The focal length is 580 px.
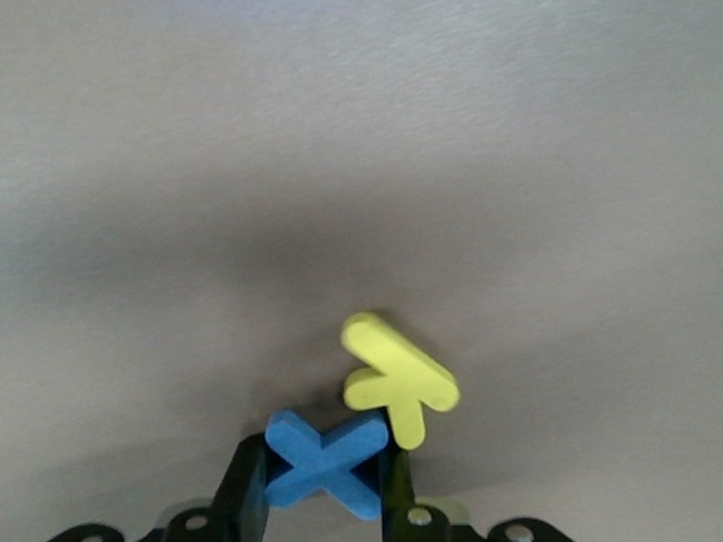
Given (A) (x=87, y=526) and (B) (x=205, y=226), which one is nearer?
(A) (x=87, y=526)

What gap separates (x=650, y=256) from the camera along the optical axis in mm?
142

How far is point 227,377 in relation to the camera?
14.8cm

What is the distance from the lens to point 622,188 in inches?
5.44

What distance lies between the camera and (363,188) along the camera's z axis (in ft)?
0.45

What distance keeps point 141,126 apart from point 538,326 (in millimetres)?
108

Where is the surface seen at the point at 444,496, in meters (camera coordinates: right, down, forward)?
(0.022, 0.061, 0.157)

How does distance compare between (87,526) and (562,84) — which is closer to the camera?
(87,526)

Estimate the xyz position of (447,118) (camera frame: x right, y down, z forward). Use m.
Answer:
(0.020, -0.035, 0.134)

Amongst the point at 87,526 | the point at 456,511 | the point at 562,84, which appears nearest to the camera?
the point at 87,526

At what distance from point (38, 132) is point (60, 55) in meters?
0.02

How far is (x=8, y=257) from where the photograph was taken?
5.51 inches

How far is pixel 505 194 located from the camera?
138 millimetres

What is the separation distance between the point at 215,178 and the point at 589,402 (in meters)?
0.11

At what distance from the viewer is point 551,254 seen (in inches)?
5.58

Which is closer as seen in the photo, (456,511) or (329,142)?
(329,142)

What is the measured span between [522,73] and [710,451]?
4.42 inches

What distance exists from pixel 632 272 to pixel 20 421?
0.16 m

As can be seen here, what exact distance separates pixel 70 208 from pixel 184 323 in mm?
38

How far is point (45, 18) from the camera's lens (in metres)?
0.13

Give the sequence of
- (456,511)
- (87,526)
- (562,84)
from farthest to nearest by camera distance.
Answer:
1. (456,511)
2. (562,84)
3. (87,526)

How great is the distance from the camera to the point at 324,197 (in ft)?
0.45

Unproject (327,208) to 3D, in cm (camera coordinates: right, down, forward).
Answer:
(-0.8, -1.5, 13.8)
